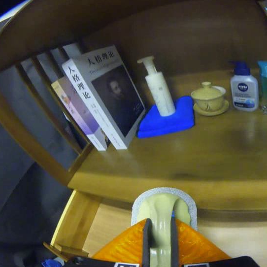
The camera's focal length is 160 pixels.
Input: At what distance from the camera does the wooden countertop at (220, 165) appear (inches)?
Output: 9.0 inches
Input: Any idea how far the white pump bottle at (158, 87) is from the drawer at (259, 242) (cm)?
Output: 43.6 centimeters
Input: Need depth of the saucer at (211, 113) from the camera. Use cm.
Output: 33.4 centimeters
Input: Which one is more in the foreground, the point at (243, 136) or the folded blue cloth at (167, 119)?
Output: the point at (243, 136)
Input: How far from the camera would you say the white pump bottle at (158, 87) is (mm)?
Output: 363 millimeters
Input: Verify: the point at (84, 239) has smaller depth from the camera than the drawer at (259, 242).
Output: nope
